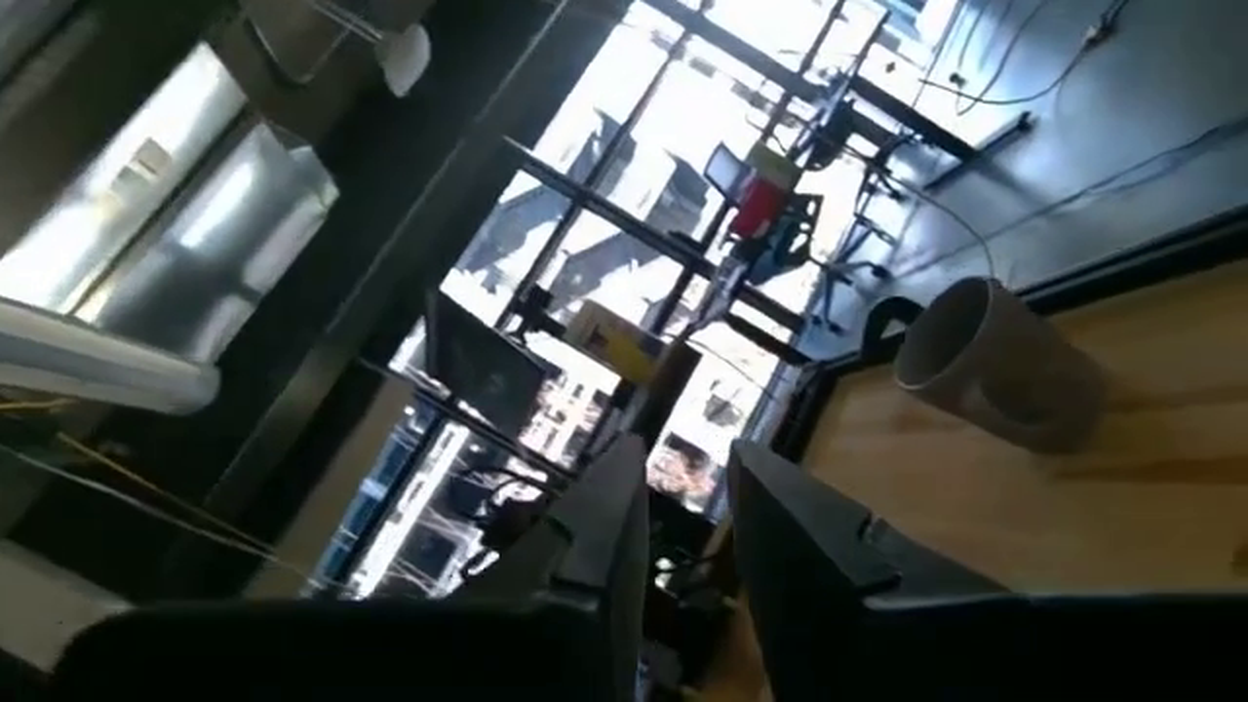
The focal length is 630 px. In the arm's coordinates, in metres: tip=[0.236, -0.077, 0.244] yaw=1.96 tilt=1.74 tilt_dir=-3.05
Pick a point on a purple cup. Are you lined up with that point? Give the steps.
Purple cup: at (995, 361)
Going straight down, the gripper lands: below the image
Error right in the image ≈ 0.108 m
Error up in the image ≈ 0.261 m
Image right, in the arm's axes = (cos(yaw), sin(yaw)) = (cos(1.96), sin(1.96)) = (-0.379, 0.925)
Image up, in the arm's axes = (-sin(yaw), cos(yaw)) = (-0.925, -0.379)
Move = error right × image right + error up × image up = 0.108 × (-0.379, 0.925) + 0.261 × (-0.925, -0.379) = (-0.282, 0.001) m
Goal = tip + move = (0.236, -0.077) + (-0.282, 0.001) = (-0.046, -0.076) m
Length of the move = √((-0.282)² + 0.001²) = 0.282 m
Lined up (within 0.02 m)? 0.282 ≥ 0.02, so no
